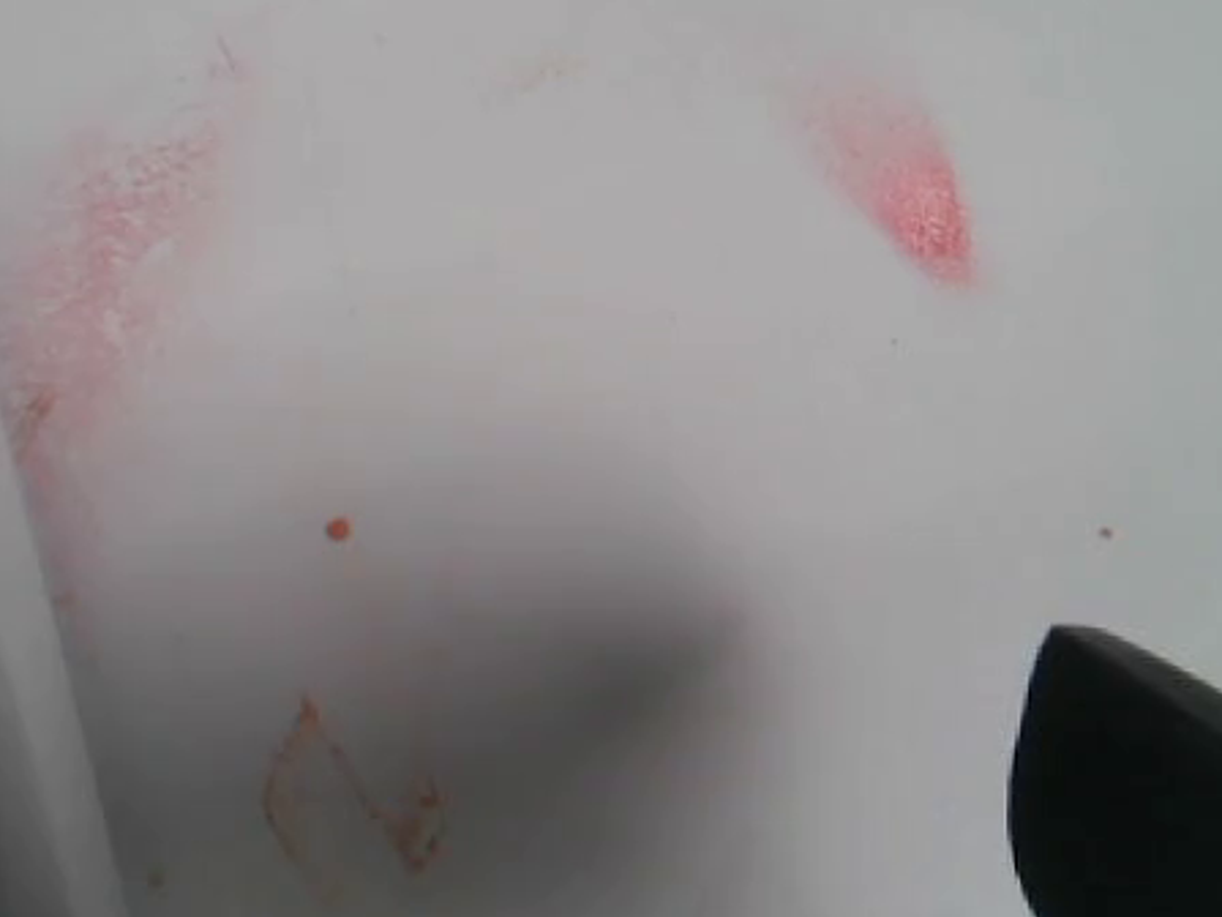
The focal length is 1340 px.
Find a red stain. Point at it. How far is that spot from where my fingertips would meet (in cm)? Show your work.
Where the fingertips would meet: at (464, 797), depth ≈ 12.0 cm
Red stain: at (879, 148), depth ≈ 16.6 cm
Ahead = object depth - fingertip depth = 16.6 - 12.0 = 4.6 cm
Right of the fingertips ≈ 5.1 cm
Down from the fingertips ≈ -6.7 cm
Distance = sqrt(ahead^2 + right^2 + down^2) = sqrt(4.6^2 + 5.1^2 + (-6.7)^2) = 9.6 cm
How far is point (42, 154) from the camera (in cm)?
15.5
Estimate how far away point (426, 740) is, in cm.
14.7
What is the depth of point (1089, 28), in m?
0.17
